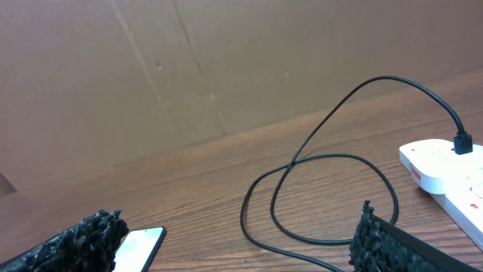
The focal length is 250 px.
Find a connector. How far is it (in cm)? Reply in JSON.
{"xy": [463, 142], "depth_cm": 25.2}
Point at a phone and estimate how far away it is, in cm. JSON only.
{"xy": [136, 251], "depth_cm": 37.1}
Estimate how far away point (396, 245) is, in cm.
7.1
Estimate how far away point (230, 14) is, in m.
0.538
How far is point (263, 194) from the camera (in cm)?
39.9
